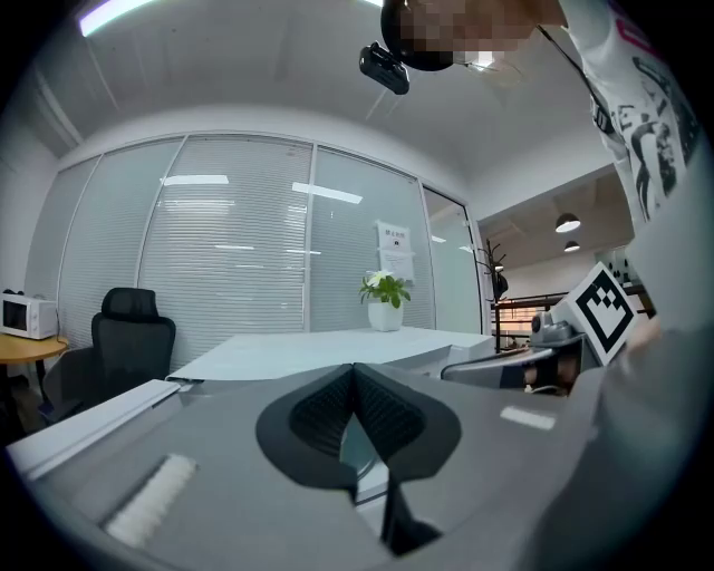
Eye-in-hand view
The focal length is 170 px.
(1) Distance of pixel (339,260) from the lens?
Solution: 1.096 m
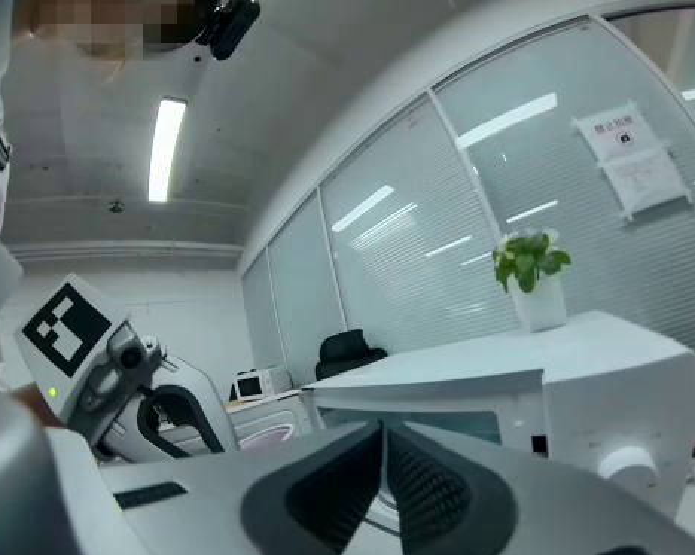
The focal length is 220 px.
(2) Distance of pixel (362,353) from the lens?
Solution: 1.254 m
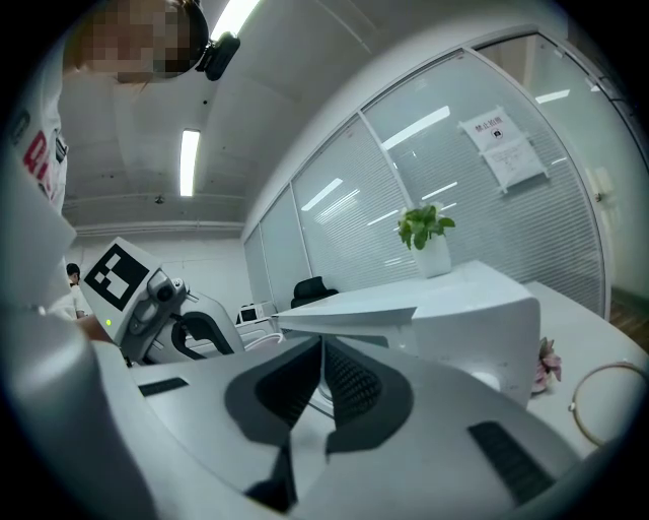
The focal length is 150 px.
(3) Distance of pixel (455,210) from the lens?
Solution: 0.673 m
